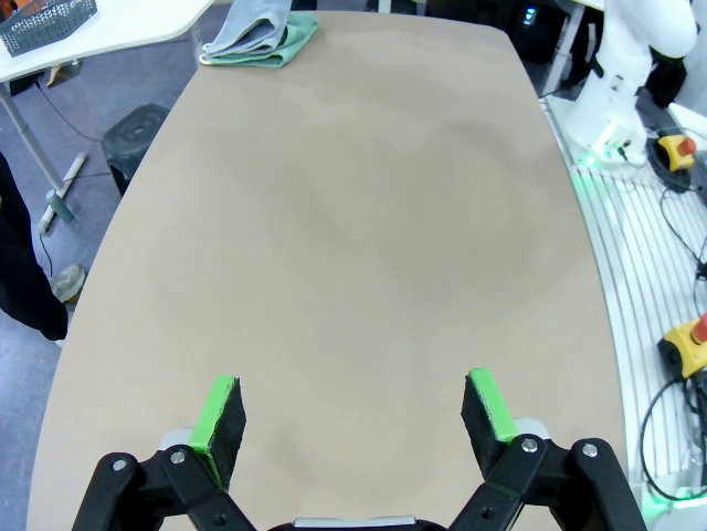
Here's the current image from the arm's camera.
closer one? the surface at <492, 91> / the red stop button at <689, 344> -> The red stop button at <689, 344>.
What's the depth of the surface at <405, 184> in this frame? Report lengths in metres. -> 0.469 metres.
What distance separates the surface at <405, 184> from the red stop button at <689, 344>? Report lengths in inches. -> 19.4 inches.
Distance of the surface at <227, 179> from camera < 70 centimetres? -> Yes.
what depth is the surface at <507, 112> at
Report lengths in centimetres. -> 55.7 centimetres.
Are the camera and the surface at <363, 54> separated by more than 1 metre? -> No.
